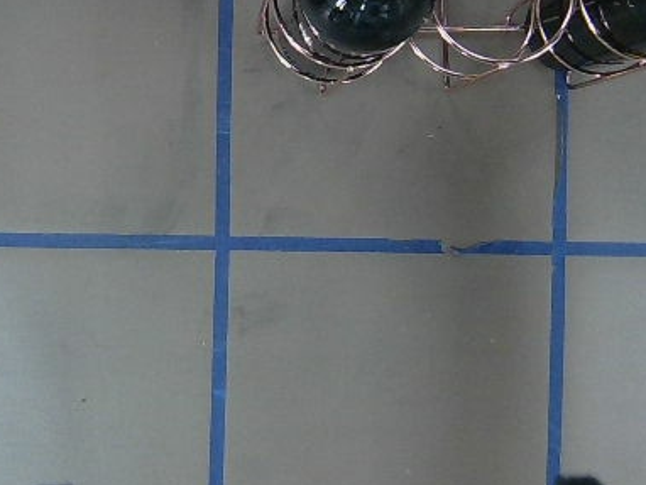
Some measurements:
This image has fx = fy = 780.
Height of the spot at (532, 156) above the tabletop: 0 inches
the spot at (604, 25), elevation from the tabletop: 5 inches
